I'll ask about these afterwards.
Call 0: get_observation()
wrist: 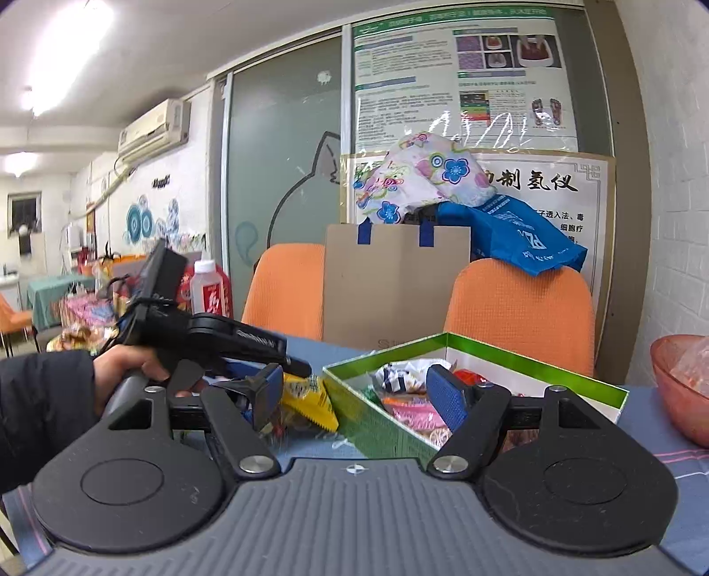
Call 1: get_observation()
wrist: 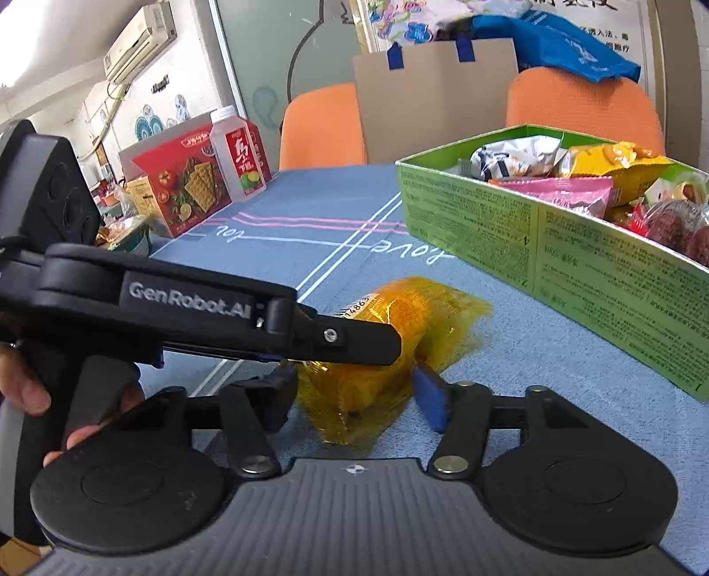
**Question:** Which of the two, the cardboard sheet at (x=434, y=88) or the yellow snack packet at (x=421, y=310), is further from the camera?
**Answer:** The cardboard sheet.

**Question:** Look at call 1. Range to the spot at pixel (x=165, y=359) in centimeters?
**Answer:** Approx. 22 cm.

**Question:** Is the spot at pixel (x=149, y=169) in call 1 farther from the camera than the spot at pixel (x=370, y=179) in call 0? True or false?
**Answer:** False.

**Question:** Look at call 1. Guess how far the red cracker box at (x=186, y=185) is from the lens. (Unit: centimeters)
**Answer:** Approx. 43 cm.

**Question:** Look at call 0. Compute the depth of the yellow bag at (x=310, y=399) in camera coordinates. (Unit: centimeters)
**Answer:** Approx. 32 cm.

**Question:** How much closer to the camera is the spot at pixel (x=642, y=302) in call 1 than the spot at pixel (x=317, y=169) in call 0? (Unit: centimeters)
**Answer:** 111 cm.

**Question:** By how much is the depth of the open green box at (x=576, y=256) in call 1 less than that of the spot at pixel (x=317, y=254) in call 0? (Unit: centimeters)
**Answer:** 89 cm.

